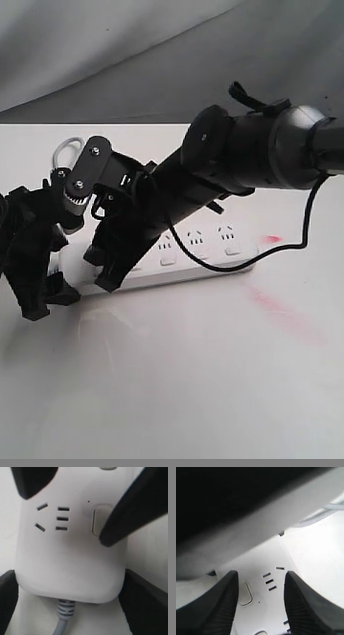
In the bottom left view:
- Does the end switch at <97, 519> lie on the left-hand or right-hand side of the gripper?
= right
